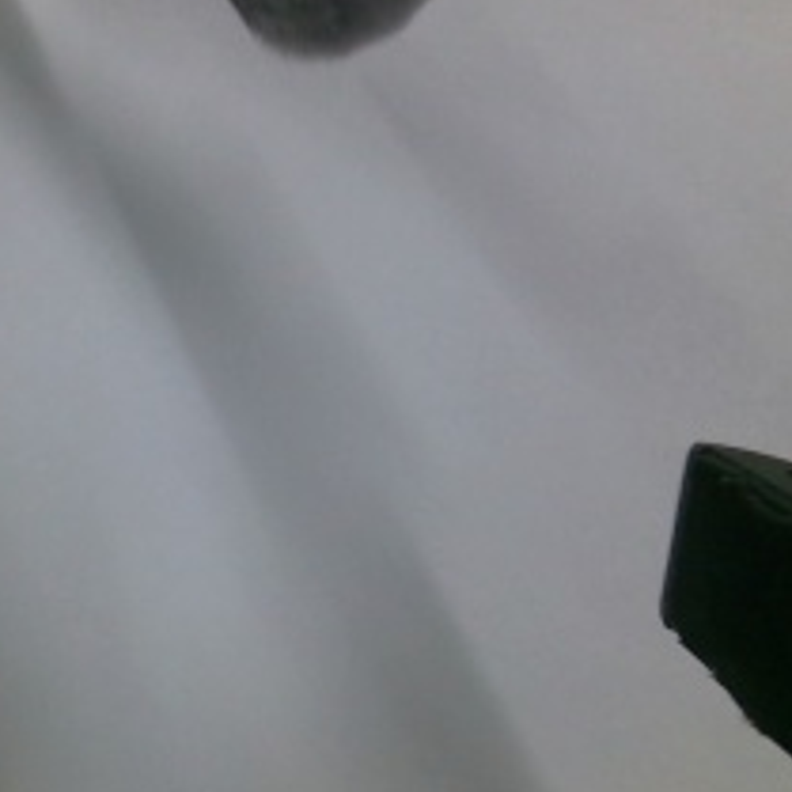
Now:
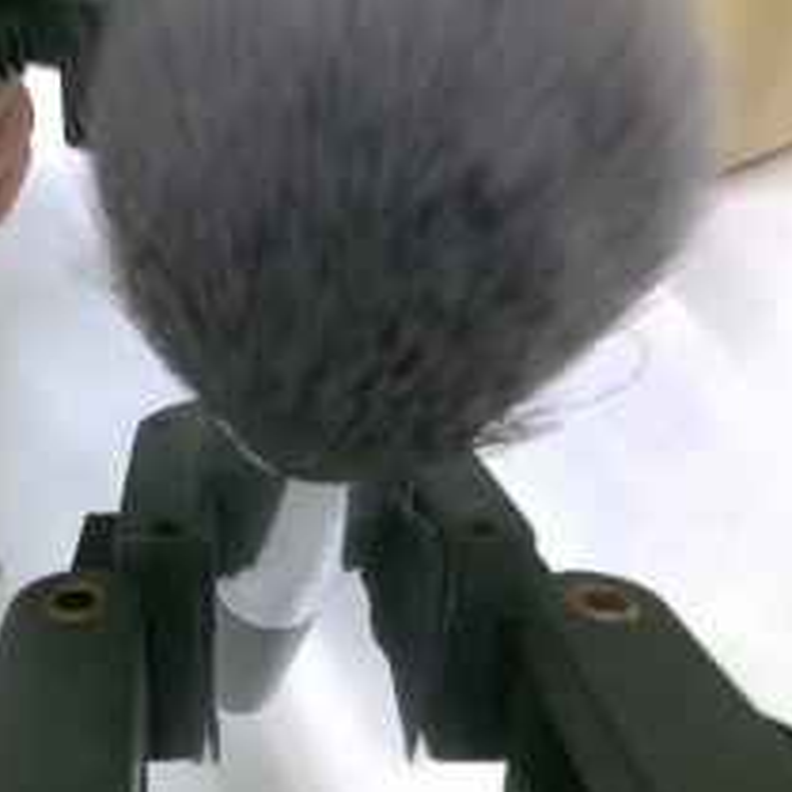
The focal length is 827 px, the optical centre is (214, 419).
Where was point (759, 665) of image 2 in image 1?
[694, 237]
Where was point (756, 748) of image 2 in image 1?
on the gripper
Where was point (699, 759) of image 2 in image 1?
on the gripper
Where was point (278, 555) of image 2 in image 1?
out of view
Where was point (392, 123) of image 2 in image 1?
out of view
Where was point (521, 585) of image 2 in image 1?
on the gripper
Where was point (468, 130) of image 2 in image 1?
out of view
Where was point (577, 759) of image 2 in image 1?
on the gripper
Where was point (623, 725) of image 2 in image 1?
on the gripper
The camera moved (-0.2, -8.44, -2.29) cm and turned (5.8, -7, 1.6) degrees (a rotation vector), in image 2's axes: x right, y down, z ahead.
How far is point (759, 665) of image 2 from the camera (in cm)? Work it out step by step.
Same point in image 1: (694, 237)
Lens distortion: small
Without the rotation = (694, 237) rotated by (-5.8, 7, -1.6) degrees = (825, 296)
Parallax in y = 296 - 665 = -369 px
Pixels from centre = 296 - 419 = -123 px
Depth = (focal length × move down - pixels from centre × move ahead) / parallax = (827 × (-8.44) - (-123) × (-2.29)) / (-369) = (-6979.88 - 281.67) / (-369) = -7261.55 / (-369) = 19.7 cm
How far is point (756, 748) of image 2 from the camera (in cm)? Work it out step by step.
Same point in image 1: it moves with the camera, so can't triangulate
Estimated depth ≈ 5.3 cm
